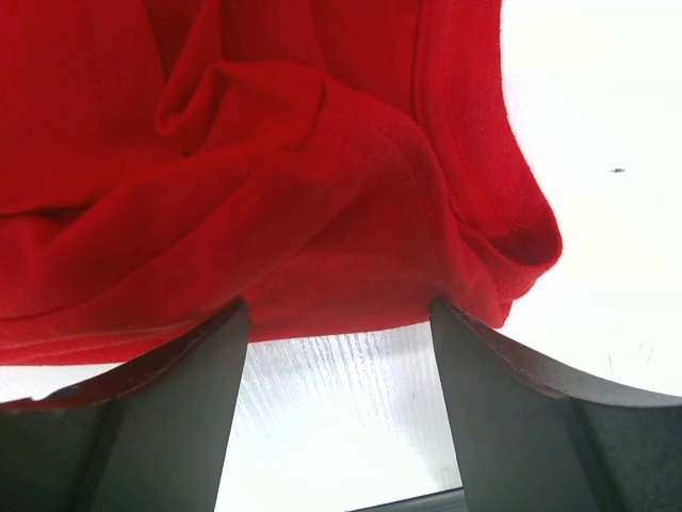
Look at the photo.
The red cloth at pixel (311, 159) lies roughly 0.066m from the fingertips.
